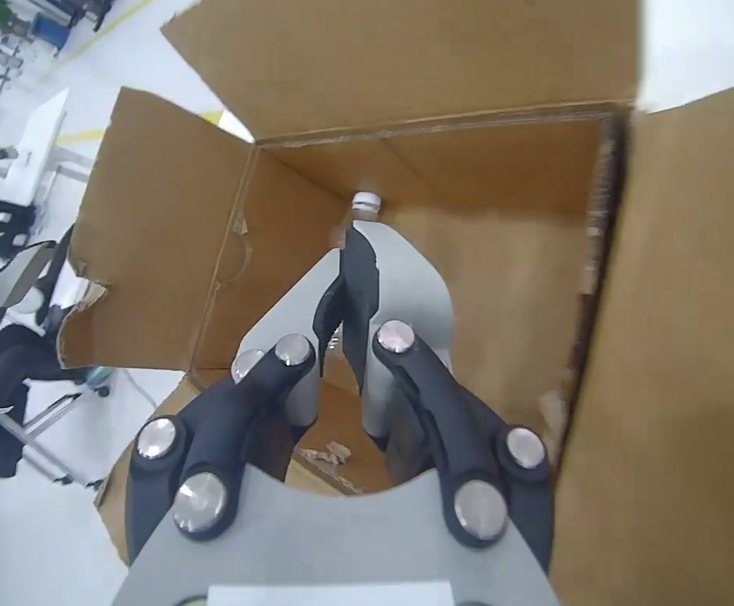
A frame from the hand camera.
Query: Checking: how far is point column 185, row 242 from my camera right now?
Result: about 1.1 feet
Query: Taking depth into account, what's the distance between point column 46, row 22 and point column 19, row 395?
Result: about 20.3 feet
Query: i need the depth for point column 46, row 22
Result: about 14.6 feet
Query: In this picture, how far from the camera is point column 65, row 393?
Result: about 7.4 feet
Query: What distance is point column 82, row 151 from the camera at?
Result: about 10.0 feet
